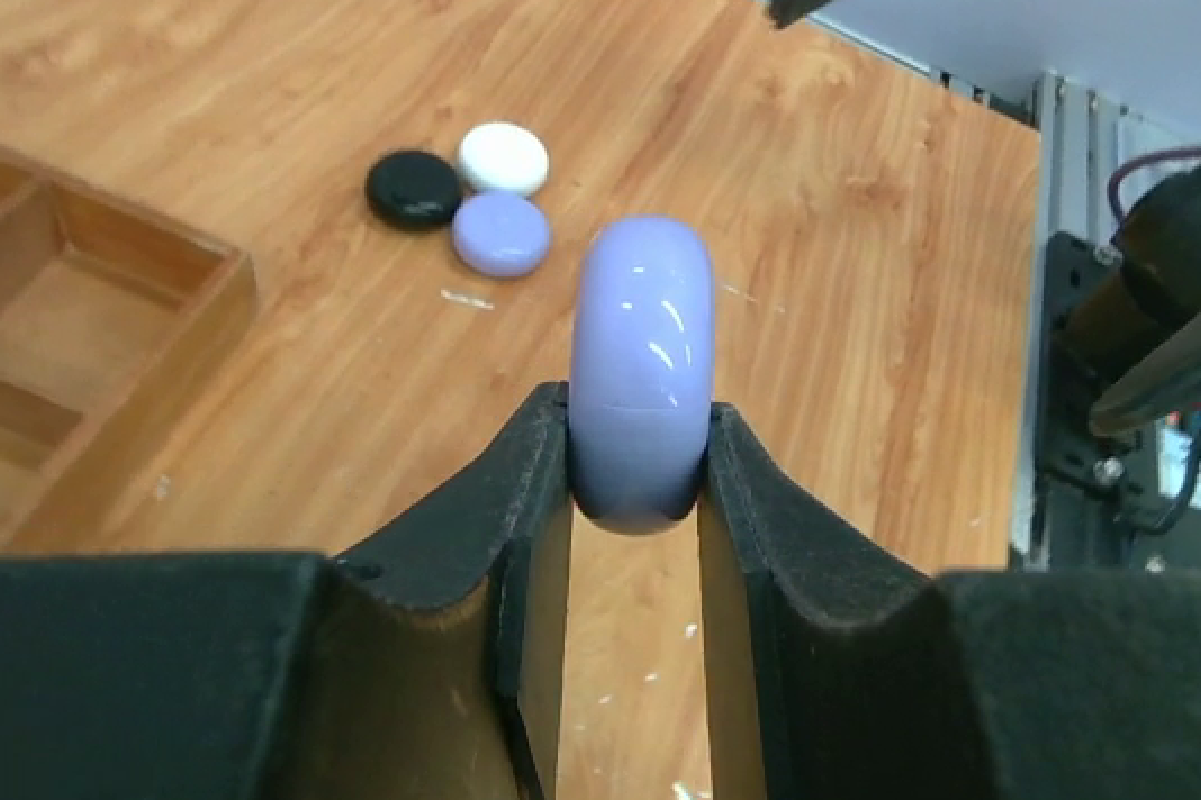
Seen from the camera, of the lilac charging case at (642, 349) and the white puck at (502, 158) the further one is the white puck.
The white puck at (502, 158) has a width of 47 mm.
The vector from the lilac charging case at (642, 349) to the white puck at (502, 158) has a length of 369 mm.
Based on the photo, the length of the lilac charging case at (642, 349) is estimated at 46 mm.
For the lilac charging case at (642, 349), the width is 19 mm.
